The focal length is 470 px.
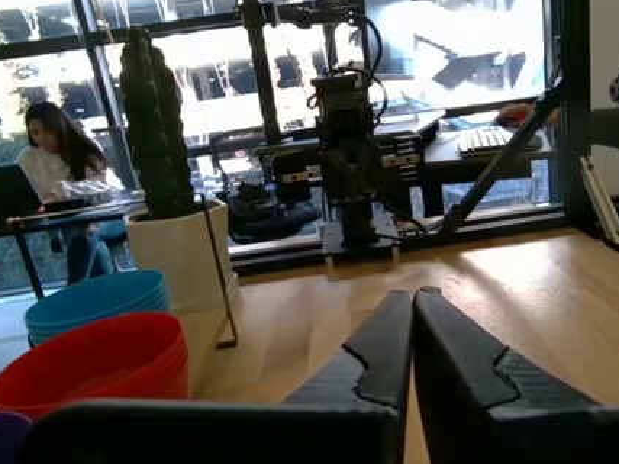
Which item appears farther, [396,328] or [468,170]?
[468,170]

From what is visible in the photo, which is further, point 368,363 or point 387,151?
point 387,151

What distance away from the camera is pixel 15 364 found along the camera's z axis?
0.354 metres

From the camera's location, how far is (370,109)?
1.917 feet

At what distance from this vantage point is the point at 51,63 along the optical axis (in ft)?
10.989

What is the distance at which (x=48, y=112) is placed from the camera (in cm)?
283.2

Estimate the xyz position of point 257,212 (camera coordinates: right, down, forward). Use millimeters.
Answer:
(-316, -123, 3013)

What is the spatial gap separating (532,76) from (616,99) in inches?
115.76

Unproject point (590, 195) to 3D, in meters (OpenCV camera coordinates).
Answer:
(0.453, -0.059, 0.702)

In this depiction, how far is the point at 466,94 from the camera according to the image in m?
3.294

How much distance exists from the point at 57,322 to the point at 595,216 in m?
0.753

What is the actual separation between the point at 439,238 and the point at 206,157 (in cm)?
291.7

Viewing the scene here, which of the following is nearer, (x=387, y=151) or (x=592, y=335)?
(x=592, y=335)

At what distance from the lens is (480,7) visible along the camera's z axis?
3159 mm

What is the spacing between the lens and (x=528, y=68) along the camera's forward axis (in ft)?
10.642

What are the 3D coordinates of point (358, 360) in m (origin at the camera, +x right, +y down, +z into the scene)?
(0.007, 0.019, 0.068)

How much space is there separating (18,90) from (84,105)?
0.423 meters

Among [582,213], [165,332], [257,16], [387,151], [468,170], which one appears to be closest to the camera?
[165,332]

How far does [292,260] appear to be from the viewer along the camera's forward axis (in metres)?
0.803

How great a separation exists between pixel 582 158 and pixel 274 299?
0.540m

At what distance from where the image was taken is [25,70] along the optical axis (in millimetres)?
3359

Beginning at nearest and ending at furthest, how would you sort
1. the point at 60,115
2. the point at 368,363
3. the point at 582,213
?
the point at 368,363, the point at 582,213, the point at 60,115

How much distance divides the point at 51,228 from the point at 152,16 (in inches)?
73.14
